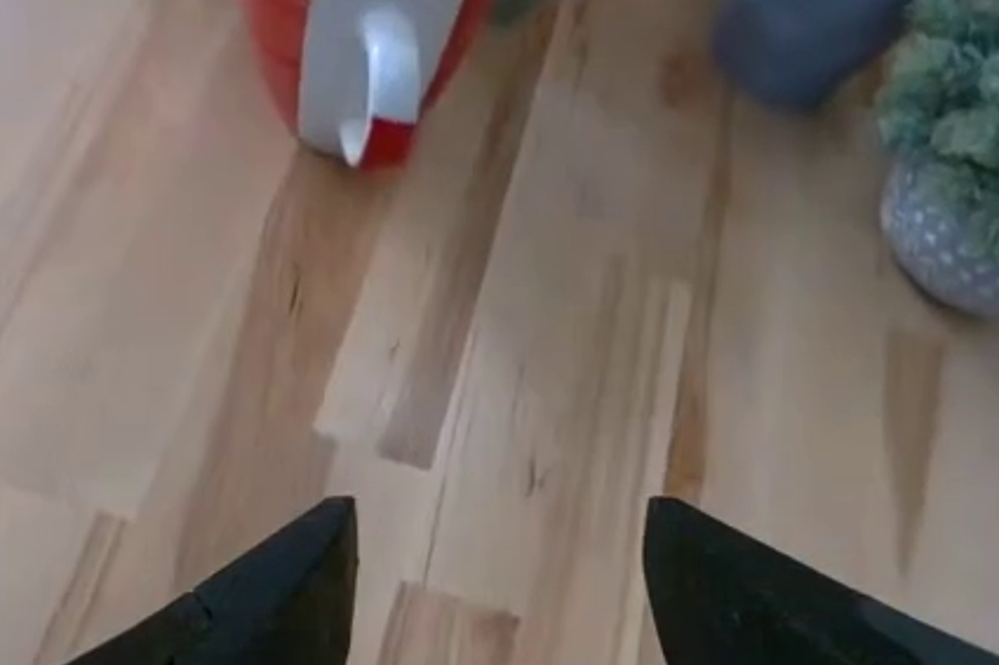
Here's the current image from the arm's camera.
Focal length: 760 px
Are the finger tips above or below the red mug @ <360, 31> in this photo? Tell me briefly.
In the photo, the finger tips are below the red mug @ <360, 31>.
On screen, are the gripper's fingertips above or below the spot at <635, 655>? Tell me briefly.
In the photo, the gripper's fingertips are above the spot at <635, 655>.
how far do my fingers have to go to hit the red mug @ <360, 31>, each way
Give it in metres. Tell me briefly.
Approximately 0.035 metres left, 0.082 metres up and 0.152 metres forward.
